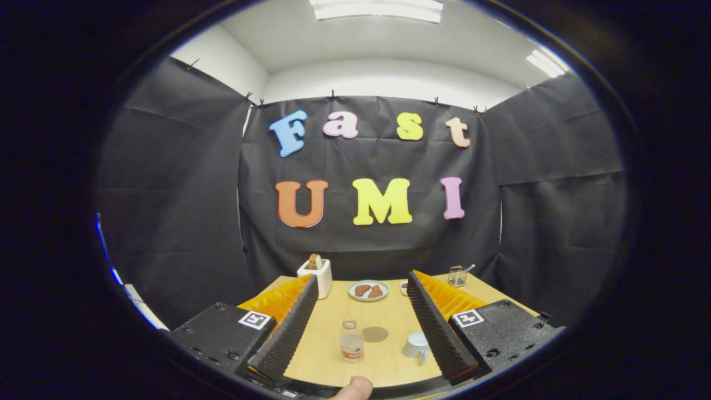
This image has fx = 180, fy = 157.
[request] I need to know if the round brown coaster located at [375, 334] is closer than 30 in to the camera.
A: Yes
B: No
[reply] A: Yes
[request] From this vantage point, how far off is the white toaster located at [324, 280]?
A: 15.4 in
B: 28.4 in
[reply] B: 28.4 in
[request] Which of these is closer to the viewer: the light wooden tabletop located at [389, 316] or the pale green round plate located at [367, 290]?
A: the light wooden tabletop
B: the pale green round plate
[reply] A: the light wooden tabletop
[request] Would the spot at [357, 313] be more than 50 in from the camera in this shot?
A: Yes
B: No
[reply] B: No
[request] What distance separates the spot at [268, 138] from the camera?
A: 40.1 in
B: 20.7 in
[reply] A: 40.1 in
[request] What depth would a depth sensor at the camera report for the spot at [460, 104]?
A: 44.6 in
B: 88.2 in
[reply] A: 44.6 in
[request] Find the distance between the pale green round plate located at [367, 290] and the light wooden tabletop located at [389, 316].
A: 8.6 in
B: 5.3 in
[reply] A: 8.6 in
